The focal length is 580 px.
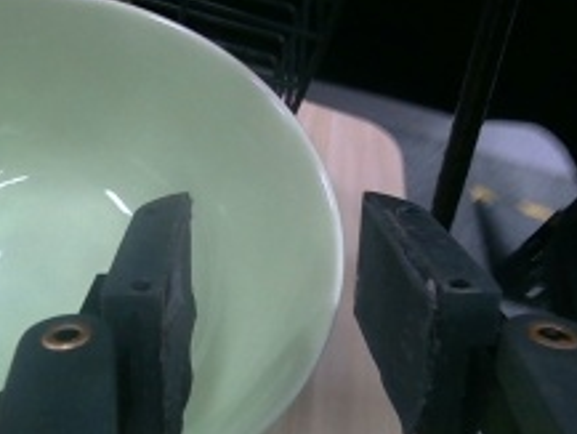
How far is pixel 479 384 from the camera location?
7.8cm

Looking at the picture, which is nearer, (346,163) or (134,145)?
(134,145)

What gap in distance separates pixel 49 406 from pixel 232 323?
9.5 centimetres

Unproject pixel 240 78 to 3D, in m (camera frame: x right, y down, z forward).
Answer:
(-0.011, -0.031, 0.128)

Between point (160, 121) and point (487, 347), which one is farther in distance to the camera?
point (160, 121)

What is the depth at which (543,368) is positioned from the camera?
6.6 cm

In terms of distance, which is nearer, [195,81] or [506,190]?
[195,81]

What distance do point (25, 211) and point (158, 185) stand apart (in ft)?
0.126

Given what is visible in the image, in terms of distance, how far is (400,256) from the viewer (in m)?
0.086

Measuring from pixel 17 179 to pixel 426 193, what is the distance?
1.264 m

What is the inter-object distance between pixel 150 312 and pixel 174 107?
0.085 metres

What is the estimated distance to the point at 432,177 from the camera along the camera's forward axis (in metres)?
1.404

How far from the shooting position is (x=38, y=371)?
5.9cm

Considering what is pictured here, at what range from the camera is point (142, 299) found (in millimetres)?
70

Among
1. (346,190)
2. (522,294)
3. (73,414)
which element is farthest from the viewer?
(522,294)

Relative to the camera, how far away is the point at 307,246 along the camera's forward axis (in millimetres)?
121

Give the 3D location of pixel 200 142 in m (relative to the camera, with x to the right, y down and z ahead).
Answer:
(-0.023, -0.020, 0.149)

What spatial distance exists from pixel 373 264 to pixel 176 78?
7.0 cm

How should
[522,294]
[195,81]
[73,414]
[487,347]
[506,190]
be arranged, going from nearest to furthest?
1. [73,414]
2. [487,347]
3. [195,81]
4. [522,294]
5. [506,190]

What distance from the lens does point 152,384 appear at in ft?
0.234

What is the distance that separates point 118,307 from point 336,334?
0.187 m

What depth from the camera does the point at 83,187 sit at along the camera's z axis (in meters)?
0.161

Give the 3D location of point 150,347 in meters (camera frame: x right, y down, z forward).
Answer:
(-0.017, 0.016, 0.071)
